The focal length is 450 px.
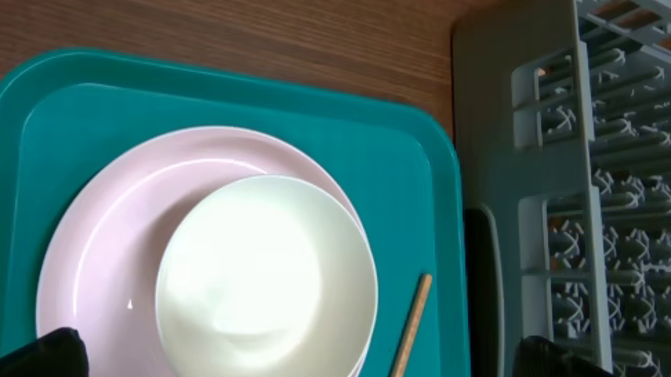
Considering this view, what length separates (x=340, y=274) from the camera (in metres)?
0.267

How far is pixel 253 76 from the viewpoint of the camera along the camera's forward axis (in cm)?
27.2

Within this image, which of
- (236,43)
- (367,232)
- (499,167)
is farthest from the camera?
(499,167)

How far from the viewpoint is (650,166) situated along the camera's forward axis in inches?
18.27

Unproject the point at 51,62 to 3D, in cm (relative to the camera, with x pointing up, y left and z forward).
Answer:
(6.4, 14.4, 21.6)

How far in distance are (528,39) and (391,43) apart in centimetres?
9.7

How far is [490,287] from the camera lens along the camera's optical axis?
32.9 cm

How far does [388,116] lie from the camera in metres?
0.329

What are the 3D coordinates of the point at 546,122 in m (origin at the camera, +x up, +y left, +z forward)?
(0.045, -0.143, 0.317)

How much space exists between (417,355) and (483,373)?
0.049 m

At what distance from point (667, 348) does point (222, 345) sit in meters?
0.422

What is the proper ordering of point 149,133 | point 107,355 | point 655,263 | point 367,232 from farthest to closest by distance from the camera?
point 655,263, point 367,232, point 149,133, point 107,355

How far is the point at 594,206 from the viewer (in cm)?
28.1

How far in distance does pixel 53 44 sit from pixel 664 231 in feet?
1.794

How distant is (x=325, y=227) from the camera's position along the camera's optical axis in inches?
10.23

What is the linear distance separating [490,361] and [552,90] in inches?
7.53

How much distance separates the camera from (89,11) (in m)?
0.244

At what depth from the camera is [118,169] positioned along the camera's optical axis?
219mm

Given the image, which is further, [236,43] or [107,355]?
[236,43]

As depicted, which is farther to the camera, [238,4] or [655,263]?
[655,263]

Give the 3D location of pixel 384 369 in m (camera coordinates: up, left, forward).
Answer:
(-0.122, -0.033, 0.304)

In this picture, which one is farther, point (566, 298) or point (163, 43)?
point (566, 298)

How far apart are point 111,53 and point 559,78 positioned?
11.06 inches
